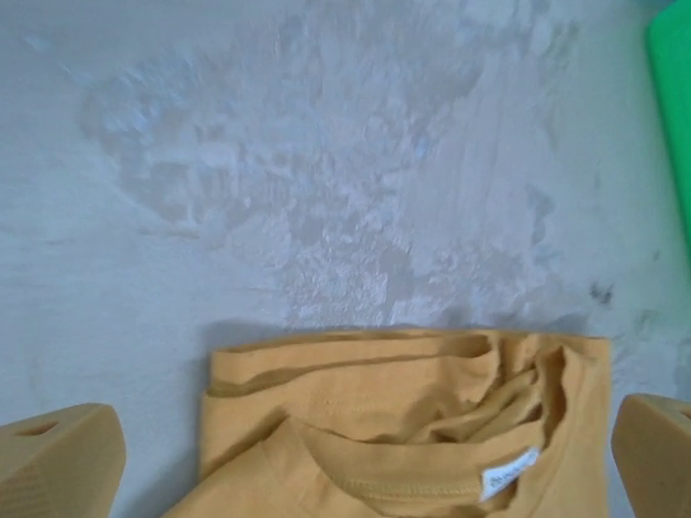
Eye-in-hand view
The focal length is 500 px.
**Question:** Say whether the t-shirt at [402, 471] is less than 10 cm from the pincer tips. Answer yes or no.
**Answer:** No.

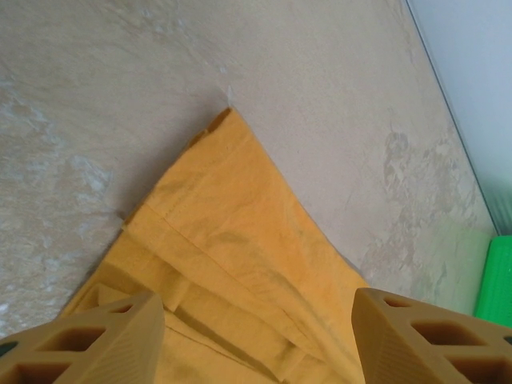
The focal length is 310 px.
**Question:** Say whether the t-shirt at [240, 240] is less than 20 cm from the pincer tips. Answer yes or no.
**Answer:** Yes.

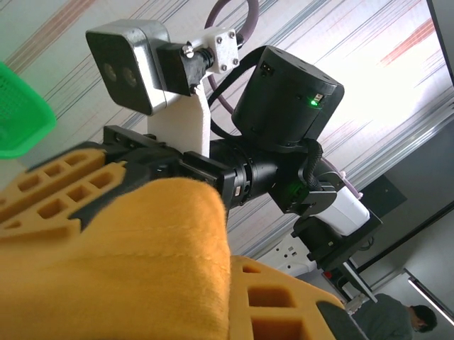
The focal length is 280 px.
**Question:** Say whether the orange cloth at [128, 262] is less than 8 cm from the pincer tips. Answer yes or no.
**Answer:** Yes.

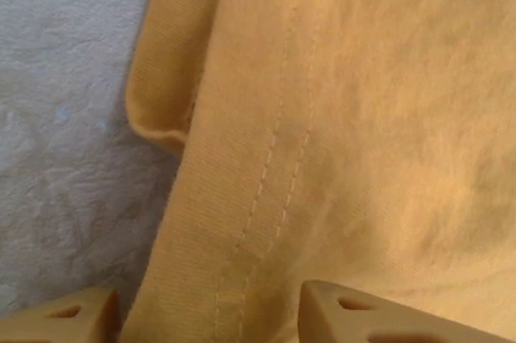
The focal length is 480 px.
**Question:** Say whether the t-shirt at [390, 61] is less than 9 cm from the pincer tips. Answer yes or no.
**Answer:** Yes.

